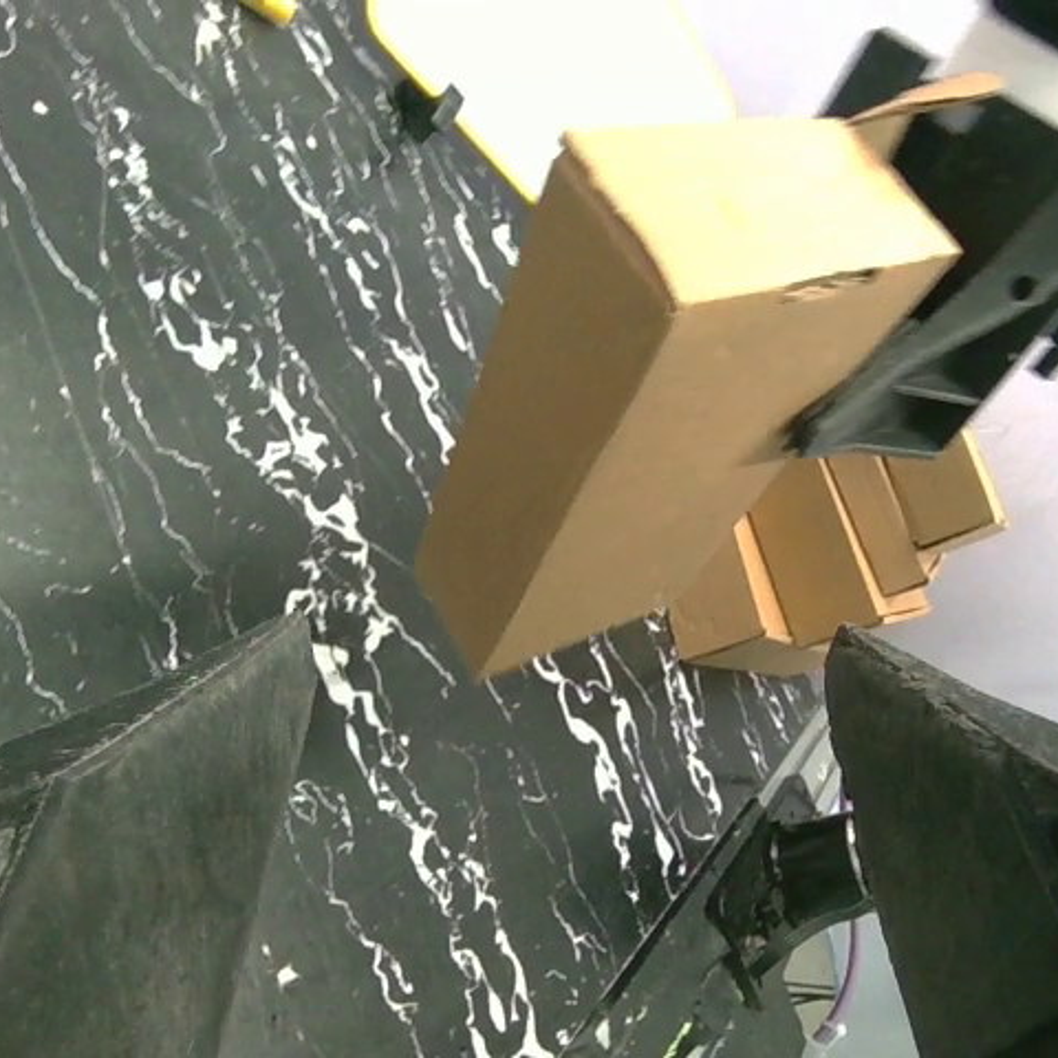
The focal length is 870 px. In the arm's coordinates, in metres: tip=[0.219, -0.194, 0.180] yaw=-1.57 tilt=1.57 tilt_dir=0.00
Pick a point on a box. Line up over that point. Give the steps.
Box: pixel (715, 270)
Where the gripper would land: (46, 844)
Error right in the picture ≈ -0.006 m, ignoring height (the point only appears right of the landing spot because of the viewpoint)
Error up in the picture ≈ 0.069 m
Picture right, in the arm's axes = (cos(yaw), sin(yaw)) = (cos(-1.57), sin(-1.57)) = (0.001, -1.000)
Picture up, in the arm's axes = (-sin(yaw), cos(yaw)) = (1.000, 0.001)
Move = error right × picture right + error up × picture up = -0.006 × (0.001, -1.000) + 0.069 × (1.000, 0.001) = (0.069, 0.006) m
Target = tip + move = (0.219, -0.194) + (0.069, 0.006) = (0.288, -0.188) m
Length of the move = √(0.069² + 0.006²) = 0.069 m
Lined up to begin with (within 0.02 m)? 0.069 ≥ 0.02, so no
